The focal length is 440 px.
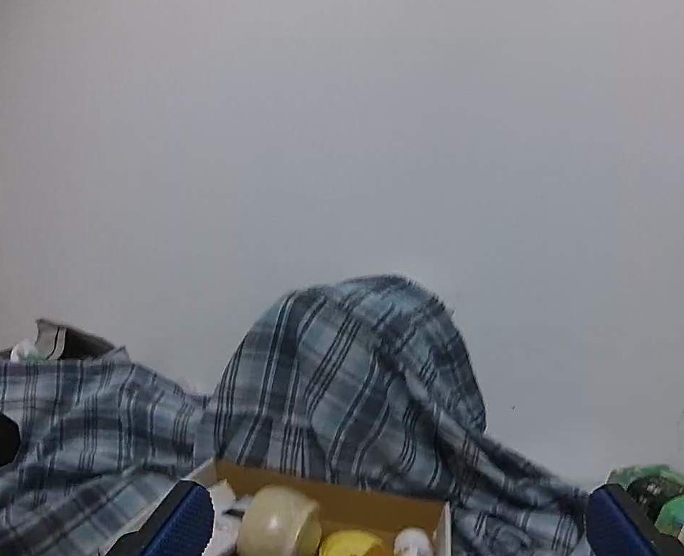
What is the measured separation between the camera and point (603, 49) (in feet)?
1.485

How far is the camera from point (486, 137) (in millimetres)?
500

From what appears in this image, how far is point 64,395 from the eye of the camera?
449mm

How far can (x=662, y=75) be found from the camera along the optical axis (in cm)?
43.0

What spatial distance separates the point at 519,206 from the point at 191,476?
462 millimetres

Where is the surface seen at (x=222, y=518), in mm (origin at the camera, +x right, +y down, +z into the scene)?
(-102, 187, 309)

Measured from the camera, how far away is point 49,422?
42.0cm

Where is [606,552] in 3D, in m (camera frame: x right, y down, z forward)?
(0.061, 0.062, 0.074)

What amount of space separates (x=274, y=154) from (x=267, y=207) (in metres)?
0.073

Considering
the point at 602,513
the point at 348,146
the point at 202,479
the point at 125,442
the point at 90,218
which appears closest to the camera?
the point at 602,513

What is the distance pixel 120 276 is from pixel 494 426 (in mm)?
589

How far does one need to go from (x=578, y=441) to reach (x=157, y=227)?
654mm

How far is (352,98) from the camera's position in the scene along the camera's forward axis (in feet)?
1.780

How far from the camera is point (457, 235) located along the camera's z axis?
51.2 cm

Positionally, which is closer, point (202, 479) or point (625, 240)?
point (202, 479)

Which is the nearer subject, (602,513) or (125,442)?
(602,513)

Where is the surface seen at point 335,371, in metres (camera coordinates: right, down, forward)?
(-0.006, 0.083, 0.392)

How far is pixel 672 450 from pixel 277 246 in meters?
0.596

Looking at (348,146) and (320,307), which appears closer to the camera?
(320,307)

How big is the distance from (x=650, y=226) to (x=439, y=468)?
1.270 feet

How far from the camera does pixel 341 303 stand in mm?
409

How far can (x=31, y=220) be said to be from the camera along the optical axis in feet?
2.312

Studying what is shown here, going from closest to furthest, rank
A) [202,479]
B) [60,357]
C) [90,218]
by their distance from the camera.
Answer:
[202,479], [60,357], [90,218]
